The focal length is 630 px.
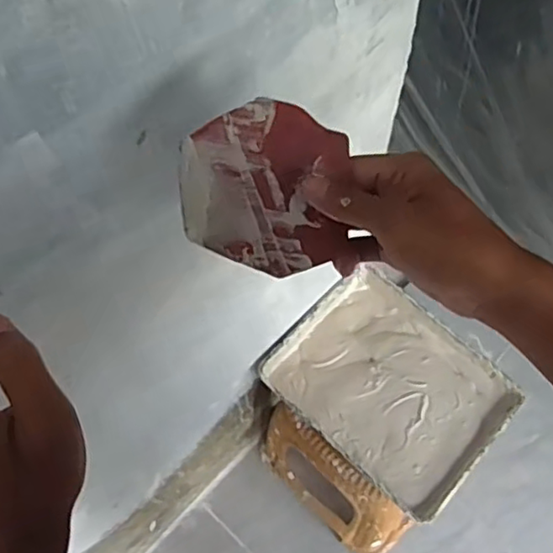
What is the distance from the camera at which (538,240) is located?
1074 mm

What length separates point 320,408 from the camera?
100.8 centimetres

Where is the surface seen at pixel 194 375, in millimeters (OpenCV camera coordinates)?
(-108, 132, 836)

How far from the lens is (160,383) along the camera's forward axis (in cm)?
76.6

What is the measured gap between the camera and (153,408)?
2.699 feet

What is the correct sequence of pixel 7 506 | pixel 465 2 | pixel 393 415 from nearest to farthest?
1. pixel 7 506
2. pixel 465 2
3. pixel 393 415

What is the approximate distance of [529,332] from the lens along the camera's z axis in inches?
13.22

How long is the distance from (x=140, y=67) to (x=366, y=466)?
0.739m

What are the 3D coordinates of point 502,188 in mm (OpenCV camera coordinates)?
(375, -145, 1021)

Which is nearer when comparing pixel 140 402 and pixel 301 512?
pixel 140 402

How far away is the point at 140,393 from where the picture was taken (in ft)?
2.421

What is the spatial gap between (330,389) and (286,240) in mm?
686

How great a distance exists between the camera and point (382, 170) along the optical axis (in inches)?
13.81

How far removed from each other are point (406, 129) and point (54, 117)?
2.939 ft

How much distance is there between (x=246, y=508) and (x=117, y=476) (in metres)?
0.591

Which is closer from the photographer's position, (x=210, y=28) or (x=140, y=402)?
(x=210, y=28)

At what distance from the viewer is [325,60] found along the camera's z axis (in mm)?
540

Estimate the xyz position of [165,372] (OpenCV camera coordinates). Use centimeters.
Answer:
(-13.1, 11.5, 74.9)

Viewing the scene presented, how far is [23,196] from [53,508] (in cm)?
19.4

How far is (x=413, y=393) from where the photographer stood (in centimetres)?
100.3

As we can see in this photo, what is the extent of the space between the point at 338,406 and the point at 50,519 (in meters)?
0.758

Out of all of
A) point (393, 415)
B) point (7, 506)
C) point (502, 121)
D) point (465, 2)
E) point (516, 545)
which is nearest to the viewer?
point (7, 506)
